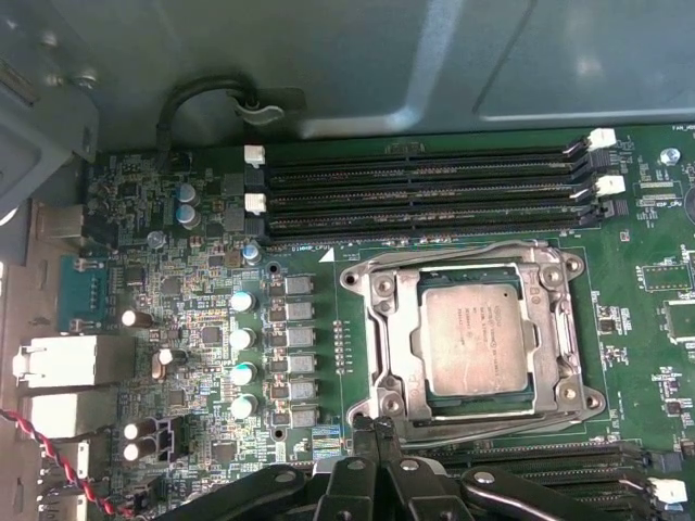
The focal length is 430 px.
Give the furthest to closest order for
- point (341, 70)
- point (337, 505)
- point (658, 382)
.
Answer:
point (658, 382) > point (341, 70) > point (337, 505)

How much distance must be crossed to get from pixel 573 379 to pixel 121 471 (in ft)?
0.59

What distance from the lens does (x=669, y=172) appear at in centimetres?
19.0

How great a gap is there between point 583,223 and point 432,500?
13.9 cm

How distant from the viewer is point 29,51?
0.12 m

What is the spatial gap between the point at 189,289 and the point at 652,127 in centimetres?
21.9

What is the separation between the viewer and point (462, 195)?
0.605 ft

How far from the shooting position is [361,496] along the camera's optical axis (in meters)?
0.09

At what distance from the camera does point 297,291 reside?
6.79 inches

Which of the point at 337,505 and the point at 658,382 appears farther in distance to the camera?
the point at 658,382

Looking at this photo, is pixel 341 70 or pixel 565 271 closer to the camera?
pixel 341 70

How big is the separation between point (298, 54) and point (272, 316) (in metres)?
0.10

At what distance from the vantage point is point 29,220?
15.3 centimetres

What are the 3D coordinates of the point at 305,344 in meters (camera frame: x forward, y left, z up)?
(0.169, 0.017, -0.031)

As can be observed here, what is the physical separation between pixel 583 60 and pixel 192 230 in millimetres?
164

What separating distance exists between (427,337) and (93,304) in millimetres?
135

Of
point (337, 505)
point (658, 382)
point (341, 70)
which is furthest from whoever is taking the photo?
point (658, 382)

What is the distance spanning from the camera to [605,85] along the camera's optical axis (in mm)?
165

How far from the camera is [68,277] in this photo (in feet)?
0.56

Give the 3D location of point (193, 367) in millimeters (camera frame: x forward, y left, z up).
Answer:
(174, 62, -41)

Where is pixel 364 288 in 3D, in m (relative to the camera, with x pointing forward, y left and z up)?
(0.176, -0.007, -0.009)

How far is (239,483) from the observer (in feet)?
0.32
